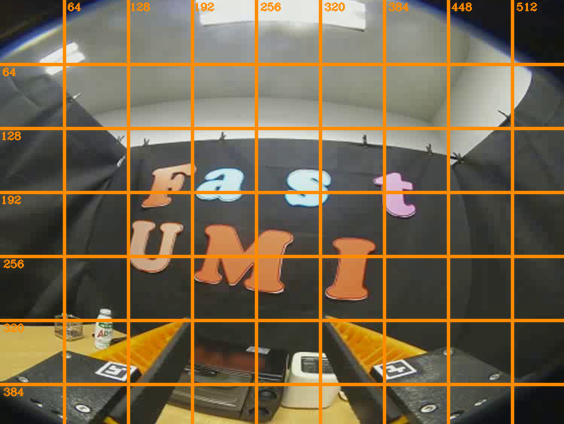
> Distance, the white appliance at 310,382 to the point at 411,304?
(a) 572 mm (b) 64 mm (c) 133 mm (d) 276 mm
a
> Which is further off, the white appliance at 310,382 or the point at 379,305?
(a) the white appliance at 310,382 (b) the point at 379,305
b
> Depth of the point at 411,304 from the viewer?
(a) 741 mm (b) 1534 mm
a
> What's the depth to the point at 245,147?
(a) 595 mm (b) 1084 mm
b
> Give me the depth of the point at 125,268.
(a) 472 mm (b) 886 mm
b
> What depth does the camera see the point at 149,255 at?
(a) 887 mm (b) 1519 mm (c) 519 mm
a
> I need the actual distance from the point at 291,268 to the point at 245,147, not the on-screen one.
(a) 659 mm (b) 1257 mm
a
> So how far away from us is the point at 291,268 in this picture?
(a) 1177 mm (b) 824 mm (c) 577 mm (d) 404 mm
b
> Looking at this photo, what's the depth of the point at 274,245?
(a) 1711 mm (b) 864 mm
b
